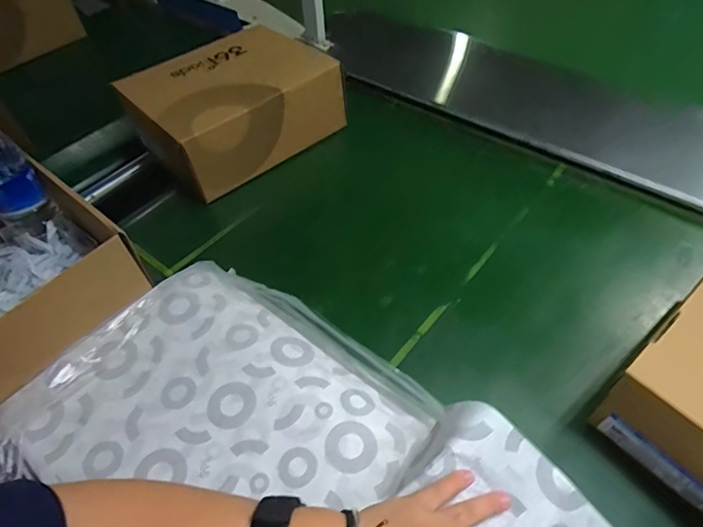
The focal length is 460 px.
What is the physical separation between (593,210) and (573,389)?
282 mm

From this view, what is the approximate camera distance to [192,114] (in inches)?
25.61

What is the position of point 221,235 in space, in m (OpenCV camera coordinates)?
(-0.188, -0.040, 0.674)

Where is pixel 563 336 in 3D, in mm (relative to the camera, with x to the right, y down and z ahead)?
(250, 86, 539)

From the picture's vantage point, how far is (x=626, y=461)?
45.5cm

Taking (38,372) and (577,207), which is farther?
(577,207)

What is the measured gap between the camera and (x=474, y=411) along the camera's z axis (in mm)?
377

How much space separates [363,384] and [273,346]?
0.353 feet

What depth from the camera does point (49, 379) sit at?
1.496ft

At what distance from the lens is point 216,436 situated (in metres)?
0.440

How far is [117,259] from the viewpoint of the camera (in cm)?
47.9

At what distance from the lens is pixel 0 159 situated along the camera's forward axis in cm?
50.5

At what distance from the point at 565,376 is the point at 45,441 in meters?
0.534

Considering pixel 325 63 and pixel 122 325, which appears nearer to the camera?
pixel 122 325

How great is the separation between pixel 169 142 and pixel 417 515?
617 mm

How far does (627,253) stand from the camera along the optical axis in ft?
1.977

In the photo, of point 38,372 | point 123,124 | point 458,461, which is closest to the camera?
point 458,461

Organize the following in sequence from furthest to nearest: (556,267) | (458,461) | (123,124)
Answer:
1. (123,124)
2. (556,267)
3. (458,461)

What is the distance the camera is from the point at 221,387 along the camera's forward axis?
46.8cm

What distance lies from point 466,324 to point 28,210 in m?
0.532

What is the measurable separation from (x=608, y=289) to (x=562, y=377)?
0.138m

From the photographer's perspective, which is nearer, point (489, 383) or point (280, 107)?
point (489, 383)

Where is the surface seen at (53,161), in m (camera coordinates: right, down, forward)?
(-0.508, -0.173, 0.798)
